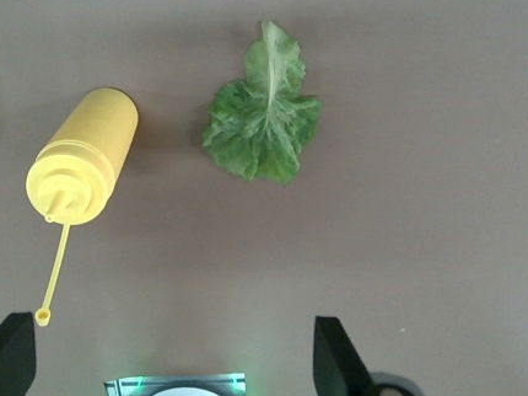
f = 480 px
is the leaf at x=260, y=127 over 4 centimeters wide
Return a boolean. True
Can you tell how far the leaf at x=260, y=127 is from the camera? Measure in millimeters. Approximately 493 millimeters.
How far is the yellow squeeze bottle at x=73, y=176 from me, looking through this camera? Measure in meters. Approximately 0.343 meters.
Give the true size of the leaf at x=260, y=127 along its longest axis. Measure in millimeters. Approximately 153 millimeters.
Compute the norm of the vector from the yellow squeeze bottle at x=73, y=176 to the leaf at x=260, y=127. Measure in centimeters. Approximately 21.7 centimeters.
